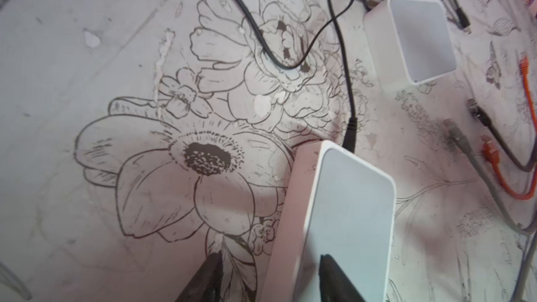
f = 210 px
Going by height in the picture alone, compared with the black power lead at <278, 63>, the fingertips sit lower.
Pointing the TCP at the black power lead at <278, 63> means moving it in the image up.
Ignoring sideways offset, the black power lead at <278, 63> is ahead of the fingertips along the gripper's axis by 7 cm.
